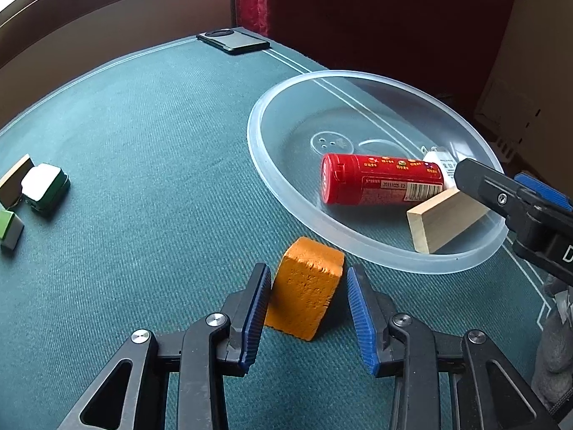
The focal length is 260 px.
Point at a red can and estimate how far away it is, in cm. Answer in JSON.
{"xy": [351, 179], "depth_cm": 15.9}
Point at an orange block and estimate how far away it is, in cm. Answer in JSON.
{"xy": [309, 271], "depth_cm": 10.9}
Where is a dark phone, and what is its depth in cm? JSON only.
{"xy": [230, 41], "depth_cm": 36.7}
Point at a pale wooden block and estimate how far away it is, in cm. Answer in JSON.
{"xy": [437, 220], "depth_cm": 15.3}
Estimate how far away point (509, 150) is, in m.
1.411
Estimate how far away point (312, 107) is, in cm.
25.3
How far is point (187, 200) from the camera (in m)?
0.168
